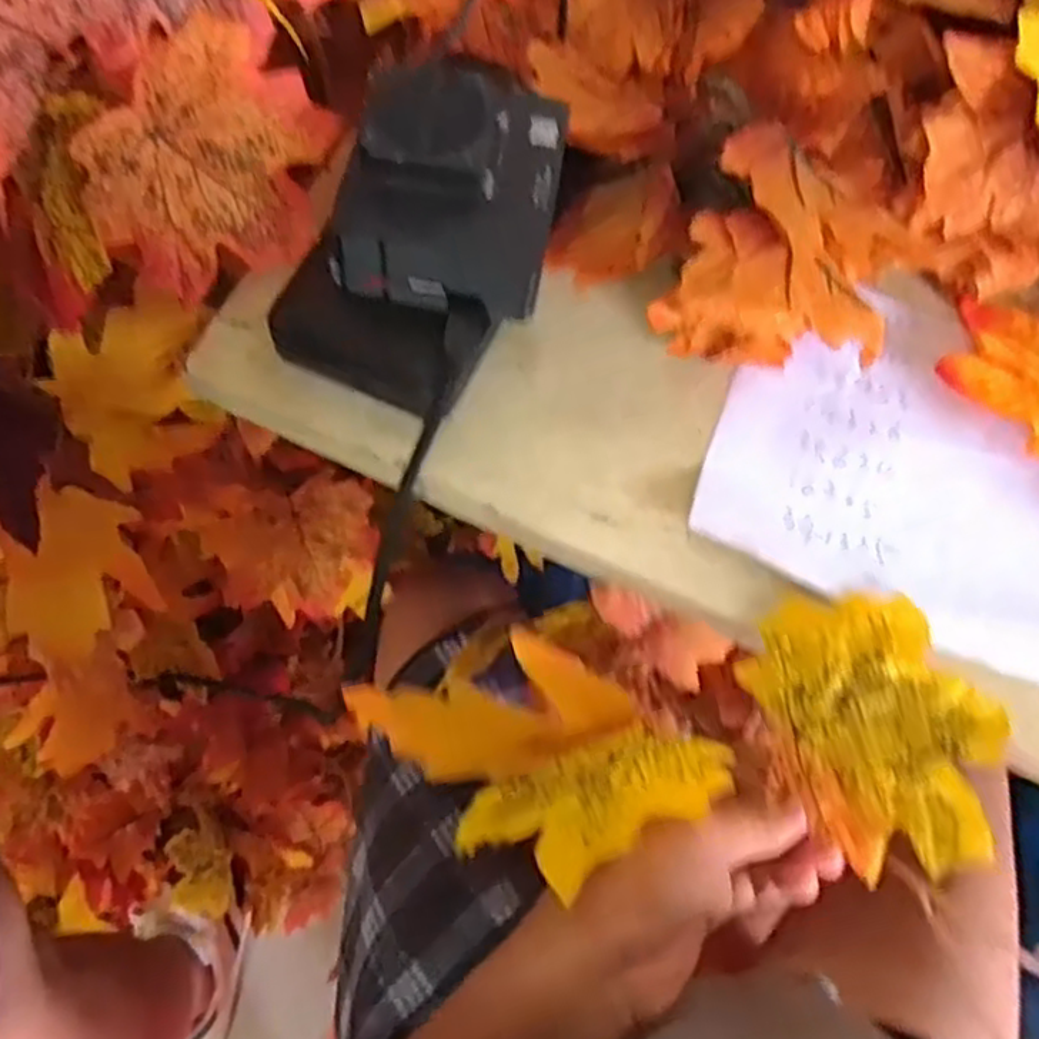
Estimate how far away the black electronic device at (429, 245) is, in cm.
32.1
